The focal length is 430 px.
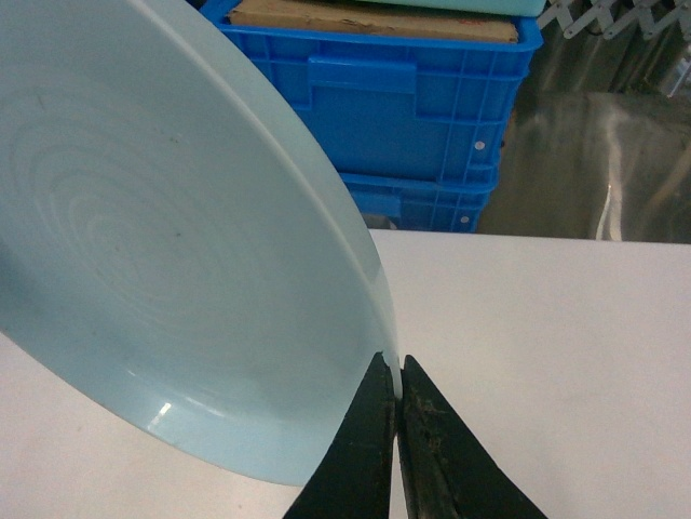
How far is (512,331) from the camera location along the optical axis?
43.0 cm

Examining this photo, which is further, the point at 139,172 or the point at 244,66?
the point at 139,172

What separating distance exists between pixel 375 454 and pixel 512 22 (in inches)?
18.80

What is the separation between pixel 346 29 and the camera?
1.383 ft

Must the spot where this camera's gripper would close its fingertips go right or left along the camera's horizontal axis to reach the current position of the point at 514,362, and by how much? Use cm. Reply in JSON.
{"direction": "right", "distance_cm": 14.4}

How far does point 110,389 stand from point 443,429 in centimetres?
16.1

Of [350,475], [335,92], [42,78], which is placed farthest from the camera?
[335,92]

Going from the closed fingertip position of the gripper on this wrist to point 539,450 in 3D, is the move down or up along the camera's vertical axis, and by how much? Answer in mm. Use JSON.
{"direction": "down", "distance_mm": 126}

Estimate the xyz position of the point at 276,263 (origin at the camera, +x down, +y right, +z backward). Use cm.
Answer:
(-0.2, -1.7, -10.0)

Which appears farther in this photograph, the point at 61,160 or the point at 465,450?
the point at 61,160

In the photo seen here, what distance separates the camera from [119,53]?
0.246ft

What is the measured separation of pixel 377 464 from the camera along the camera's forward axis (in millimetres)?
67

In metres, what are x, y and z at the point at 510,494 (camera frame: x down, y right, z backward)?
(0.033, 0.023, -0.063)

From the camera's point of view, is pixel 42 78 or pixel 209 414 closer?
pixel 42 78

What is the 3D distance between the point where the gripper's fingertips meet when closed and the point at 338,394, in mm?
31

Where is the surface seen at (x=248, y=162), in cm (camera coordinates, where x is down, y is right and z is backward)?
(-2.0, -1.9, -7.9)

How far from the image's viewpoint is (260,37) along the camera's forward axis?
405 mm

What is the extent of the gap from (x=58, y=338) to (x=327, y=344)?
0.13m

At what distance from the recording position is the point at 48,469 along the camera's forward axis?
0.35 m

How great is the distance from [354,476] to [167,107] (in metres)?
0.07

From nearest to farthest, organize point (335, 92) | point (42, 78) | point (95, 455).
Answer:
point (42, 78) < point (95, 455) < point (335, 92)

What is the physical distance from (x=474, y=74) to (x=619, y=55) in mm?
1467

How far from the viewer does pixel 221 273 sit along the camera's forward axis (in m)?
0.11

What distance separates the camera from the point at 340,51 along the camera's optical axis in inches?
15.82

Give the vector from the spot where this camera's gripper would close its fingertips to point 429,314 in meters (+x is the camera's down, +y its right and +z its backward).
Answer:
(0.022, 0.070, -0.343)

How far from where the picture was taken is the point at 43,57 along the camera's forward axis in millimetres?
84

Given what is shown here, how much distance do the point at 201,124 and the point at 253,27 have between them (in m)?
0.39
